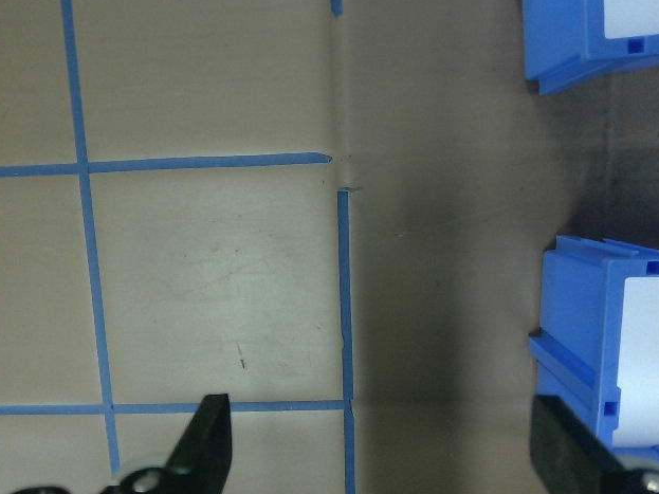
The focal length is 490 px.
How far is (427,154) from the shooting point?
43.8 centimetres

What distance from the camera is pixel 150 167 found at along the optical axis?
17.78 inches

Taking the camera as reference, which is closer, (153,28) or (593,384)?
(593,384)

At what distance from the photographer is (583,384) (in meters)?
0.354

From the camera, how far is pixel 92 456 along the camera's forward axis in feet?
1.624

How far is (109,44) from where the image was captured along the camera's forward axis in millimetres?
438

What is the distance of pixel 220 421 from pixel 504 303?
1.229 ft

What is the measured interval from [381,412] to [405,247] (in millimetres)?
163

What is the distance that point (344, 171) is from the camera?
0.444m

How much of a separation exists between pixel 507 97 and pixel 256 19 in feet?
0.753

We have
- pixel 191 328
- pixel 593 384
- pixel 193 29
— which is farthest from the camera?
pixel 191 328

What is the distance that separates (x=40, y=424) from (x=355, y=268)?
356mm

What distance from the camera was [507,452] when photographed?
1.552ft

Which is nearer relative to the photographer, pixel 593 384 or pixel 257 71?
pixel 593 384

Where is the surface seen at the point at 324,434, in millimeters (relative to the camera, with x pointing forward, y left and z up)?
(479, 5, -184)

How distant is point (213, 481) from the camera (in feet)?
0.408

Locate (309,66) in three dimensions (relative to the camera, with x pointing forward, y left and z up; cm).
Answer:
(43.2, 1.8, 16.0)
